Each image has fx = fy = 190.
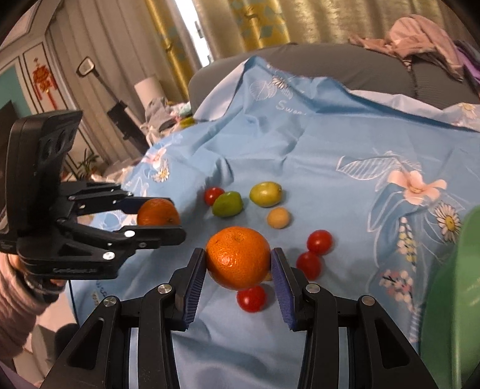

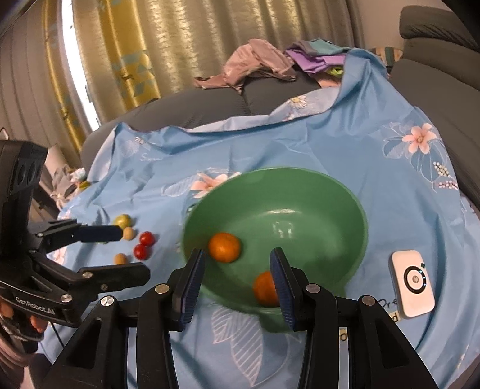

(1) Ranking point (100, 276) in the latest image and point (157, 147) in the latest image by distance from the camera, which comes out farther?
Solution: point (157, 147) in the latest image
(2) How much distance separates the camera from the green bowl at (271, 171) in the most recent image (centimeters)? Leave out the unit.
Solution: 27.6
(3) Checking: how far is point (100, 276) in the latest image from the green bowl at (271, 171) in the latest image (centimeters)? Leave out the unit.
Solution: 24.6
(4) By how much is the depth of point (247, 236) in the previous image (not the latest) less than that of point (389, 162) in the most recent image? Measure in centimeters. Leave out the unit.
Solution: 25.0
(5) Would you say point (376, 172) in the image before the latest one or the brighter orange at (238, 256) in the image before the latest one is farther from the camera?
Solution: point (376, 172) in the image before the latest one
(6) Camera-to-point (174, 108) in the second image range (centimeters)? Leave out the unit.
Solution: 61.0
